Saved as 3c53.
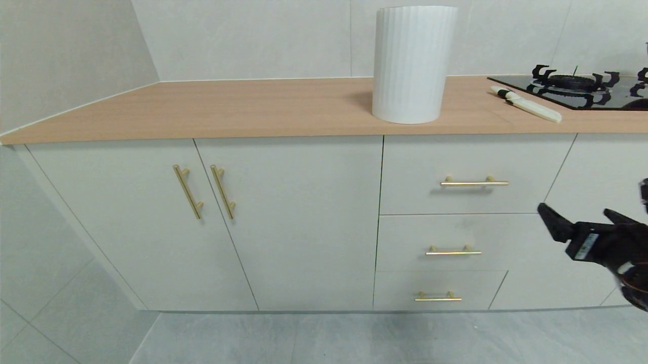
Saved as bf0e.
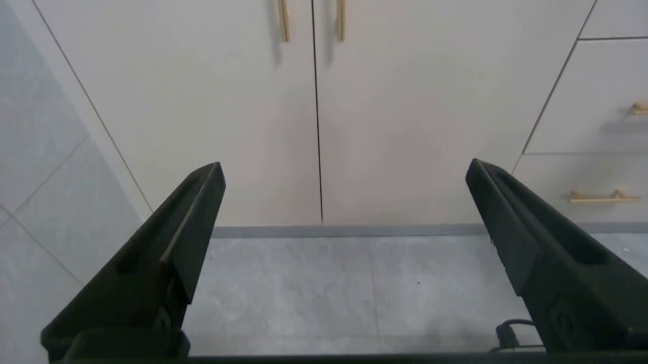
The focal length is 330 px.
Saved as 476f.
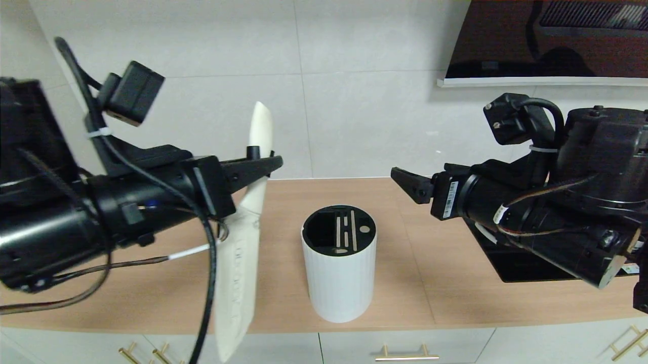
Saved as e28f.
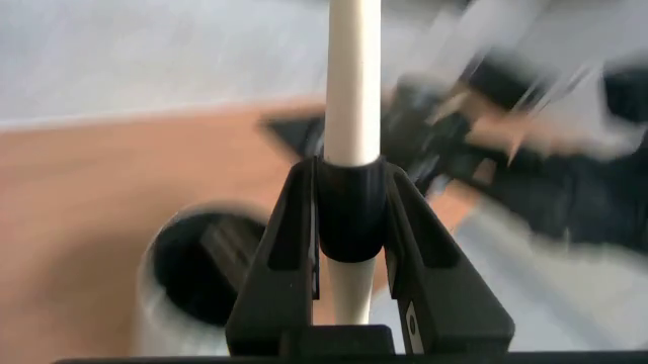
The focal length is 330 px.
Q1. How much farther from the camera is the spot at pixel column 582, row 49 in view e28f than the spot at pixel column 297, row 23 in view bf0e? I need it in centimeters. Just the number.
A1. 96.7

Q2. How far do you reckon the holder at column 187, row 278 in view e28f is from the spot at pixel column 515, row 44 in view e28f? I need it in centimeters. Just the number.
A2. 186.0

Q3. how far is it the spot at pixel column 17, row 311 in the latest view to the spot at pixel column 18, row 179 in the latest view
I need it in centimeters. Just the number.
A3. 20.3

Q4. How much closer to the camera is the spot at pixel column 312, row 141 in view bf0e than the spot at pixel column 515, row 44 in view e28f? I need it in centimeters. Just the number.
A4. 98.2

